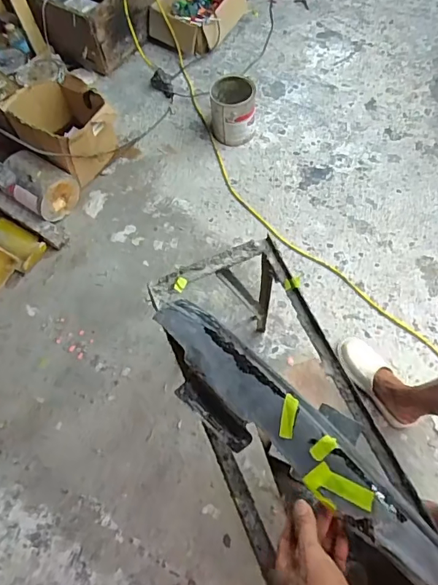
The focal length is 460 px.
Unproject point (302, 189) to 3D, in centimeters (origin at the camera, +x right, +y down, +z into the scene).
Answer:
(30.0, -37.2, 160.1)

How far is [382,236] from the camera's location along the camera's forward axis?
150.2cm

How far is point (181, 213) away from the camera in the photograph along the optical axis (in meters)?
1.608

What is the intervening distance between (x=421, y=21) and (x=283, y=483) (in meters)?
2.023

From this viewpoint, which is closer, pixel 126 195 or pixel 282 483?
pixel 282 483

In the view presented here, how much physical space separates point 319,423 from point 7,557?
1002mm

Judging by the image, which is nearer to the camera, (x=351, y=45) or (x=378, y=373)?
(x=378, y=373)

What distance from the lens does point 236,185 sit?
1.630 m

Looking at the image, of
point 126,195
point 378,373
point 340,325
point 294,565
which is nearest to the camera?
point 294,565

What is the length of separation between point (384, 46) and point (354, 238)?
971 mm

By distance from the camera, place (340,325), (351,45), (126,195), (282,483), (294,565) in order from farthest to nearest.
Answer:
(351,45) → (126,195) → (340,325) → (282,483) → (294,565)

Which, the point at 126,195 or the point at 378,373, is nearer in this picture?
the point at 378,373

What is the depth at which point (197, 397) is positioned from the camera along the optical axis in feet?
2.388

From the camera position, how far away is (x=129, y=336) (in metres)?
1.428

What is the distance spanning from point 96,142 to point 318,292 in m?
0.898

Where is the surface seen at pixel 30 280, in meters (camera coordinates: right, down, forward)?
(-0.604, -0.049, 1.542)

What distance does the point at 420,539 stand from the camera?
505 millimetres

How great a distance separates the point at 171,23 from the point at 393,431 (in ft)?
5.975

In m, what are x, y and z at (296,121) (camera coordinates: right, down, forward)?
(0.306, -0.674, 1.721)

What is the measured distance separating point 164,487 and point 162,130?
1.247 meters

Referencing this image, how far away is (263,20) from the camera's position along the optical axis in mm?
1977

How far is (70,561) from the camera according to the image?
48.27 inches

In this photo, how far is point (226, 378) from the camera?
0.675m
